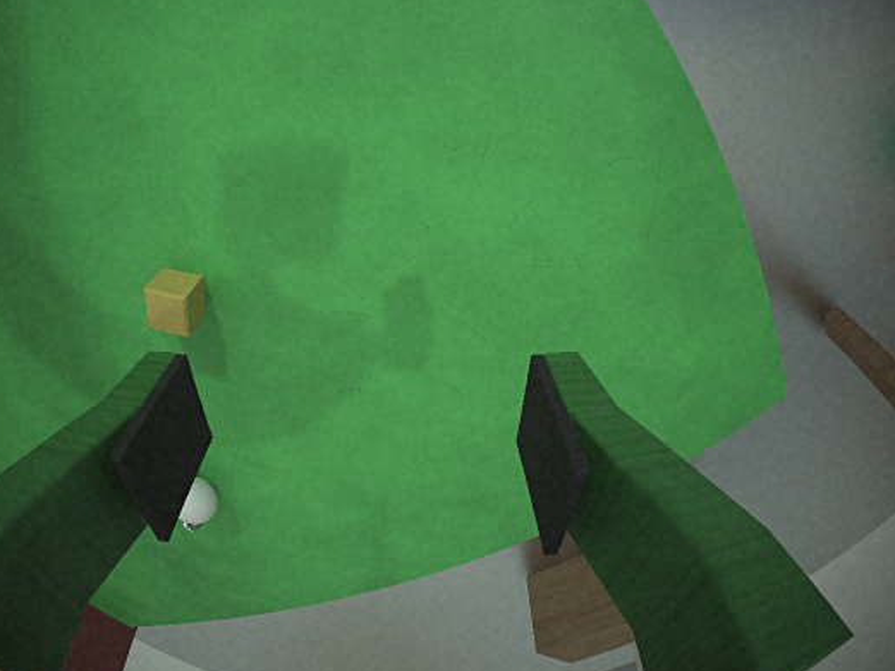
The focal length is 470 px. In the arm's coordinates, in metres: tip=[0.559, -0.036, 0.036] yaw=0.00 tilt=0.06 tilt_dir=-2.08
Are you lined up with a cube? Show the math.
Cube: at (176, 301)
Going straight down, the gripper lands at: (387, 218)
Offset right in the image ≈ -0.085 m
Offset up in the image ≈ -0.026 m
Image right, in the arm's axes = (cos(yaw), sin(yaw)) = (cos(0.00), sin(0.00)) = (1.000, 0.000)
Image up, in the arm's axes = (-sin(yaw), cos(yaw)) = (0.000, 1.000)
Move = offset right × image right + offset up × image up = -0.085 × (1.000, 0.000) + (-0.026) × (0.000, 1.000) = (-0.085, -0.026) m
New position = tip + move = (0.559, -0.036) + (-0.085, -0.026) = (0.474, -0.062) m
Length of the move = √((-0.085)² + (-0.026)²) = 0.089 m
Lined up (within 0.02 m)? 0.089 ≥ 0.02, so no
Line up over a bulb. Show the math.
Bulb: at (198, 505)
Going straight down, the gripper lands at: (387, 218)
Offset right in the image ≈ -0.116 m
Offset up in the image ≈ -0.165 m
Image right, in the arm's axes = (cos(yaw), sin(yaw)) = (cos(0.00), sin(0.00)) = (1.000, 0.000)
Image up, in the arm's axes = (-sin(yaw), cos(yaw)) = (0.000, 1.000)
Move = offset right × image right + offset up × image up = -0.116 × (1.000, 0.000) + (-0.165) × (0.000, 1.000) = (-0.116, -0.165) m
New position = tip + move = (0.559, -0.036) + (-0.116, -0.165) = (0.443, -0.201) m
Length of the move = √((-0.116)² + (-0.165)²) = 0.202 m
Lined up before moving (within 0.02 m)? 0.202 ≥ 0.02, so no
